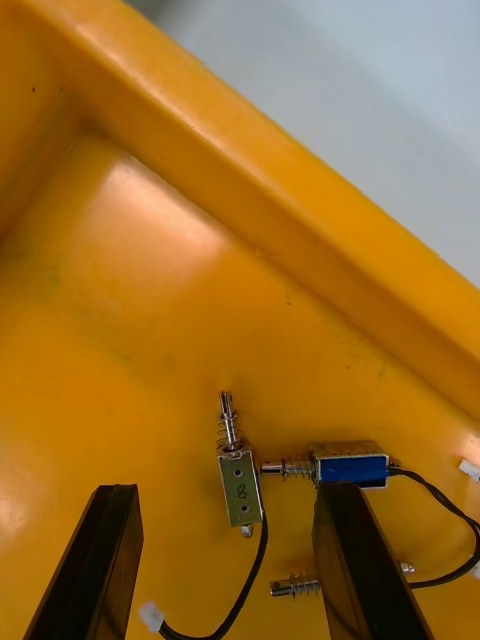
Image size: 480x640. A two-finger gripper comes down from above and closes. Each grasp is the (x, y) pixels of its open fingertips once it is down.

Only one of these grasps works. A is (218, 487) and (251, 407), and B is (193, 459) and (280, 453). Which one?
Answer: B

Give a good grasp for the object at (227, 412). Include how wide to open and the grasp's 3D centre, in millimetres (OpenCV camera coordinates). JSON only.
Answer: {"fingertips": [[191, 459], [278, 442]], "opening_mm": 37, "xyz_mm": [2, 59, 164]}

